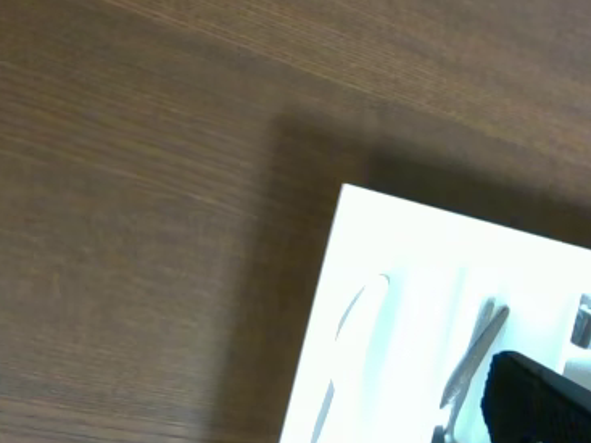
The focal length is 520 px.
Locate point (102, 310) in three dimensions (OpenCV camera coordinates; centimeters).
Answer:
(-12.0, 5.5, 31.6)

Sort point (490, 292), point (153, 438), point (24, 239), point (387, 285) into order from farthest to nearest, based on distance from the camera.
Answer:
point (490, 292), point (387, 285), point (153, 438), point (24, 239)

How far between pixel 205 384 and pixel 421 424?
0.156 metres

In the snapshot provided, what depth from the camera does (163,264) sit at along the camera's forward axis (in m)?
0.326

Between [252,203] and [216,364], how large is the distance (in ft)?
0.351

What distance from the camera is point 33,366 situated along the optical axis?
0.306 meters

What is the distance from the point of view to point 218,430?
34.3 centimetres

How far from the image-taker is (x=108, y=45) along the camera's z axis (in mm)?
307

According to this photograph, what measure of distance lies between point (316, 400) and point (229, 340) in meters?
0.070

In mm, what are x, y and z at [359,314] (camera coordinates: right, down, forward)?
(42, 63, 362)

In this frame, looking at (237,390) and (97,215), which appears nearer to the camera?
(97,215)

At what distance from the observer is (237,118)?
13.16 inches

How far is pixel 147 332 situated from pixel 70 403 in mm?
63

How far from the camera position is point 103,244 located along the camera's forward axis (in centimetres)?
31.4

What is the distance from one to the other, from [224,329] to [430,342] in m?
0.146

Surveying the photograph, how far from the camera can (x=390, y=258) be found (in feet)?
1.198

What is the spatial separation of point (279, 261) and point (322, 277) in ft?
0.130

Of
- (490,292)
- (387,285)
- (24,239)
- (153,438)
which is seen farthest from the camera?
(490,292)

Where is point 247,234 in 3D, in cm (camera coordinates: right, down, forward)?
(-3.2, 0.8, 34.1)

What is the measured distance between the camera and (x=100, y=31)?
0.305 metres

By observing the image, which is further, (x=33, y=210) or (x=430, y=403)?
(x=430, y=403)

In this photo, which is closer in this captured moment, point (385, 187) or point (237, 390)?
point (237, 390)

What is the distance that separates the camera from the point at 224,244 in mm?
337
